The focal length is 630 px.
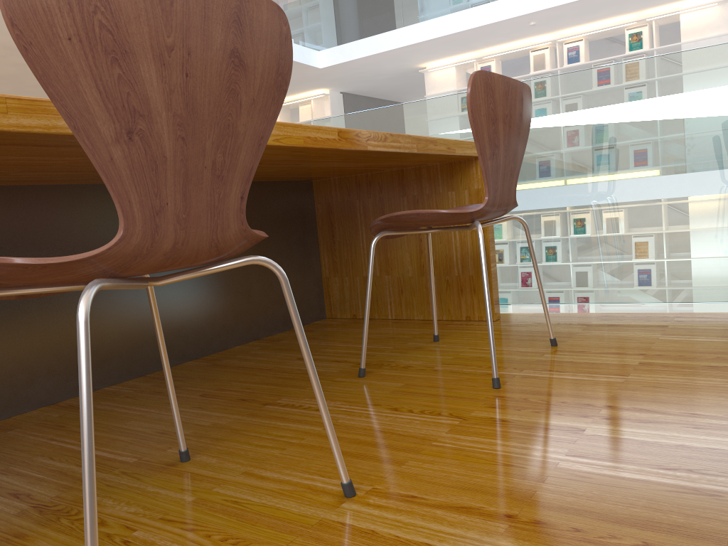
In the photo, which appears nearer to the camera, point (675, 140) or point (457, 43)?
point (675, 140)

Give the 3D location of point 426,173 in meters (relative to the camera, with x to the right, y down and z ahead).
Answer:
(0.22, -0.35, 2.22)

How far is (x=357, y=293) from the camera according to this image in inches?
96.6

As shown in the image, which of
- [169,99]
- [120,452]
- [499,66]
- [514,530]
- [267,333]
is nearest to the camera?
[169,99]

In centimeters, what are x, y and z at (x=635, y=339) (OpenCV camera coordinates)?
(73, 18, 171)

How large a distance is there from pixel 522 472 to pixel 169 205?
0.64m

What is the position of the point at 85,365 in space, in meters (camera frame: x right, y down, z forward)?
(-0.27, 0.09, 0.61)

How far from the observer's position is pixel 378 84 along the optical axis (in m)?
9.60

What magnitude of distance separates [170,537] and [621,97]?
5.93 ft

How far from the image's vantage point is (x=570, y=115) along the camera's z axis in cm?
207

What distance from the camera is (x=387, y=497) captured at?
906mm

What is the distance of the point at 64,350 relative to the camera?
64.4 inches

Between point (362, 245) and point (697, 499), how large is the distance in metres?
1.70

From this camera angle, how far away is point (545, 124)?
83.0 inches

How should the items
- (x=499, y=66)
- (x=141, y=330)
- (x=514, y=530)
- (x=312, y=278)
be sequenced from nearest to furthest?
(x=514, y=530), (x=141, y=330), (x=312, y=278), (x=499, y=66)

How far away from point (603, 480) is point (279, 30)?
0.76m

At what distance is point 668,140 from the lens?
1.94 metres

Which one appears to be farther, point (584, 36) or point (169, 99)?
point (584, 36)

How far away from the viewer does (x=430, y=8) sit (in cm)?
738

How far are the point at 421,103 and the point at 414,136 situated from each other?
0.65 metres

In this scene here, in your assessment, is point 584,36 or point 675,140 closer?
point 675,140

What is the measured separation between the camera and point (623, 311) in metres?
6.65

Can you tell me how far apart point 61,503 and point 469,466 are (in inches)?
25.3
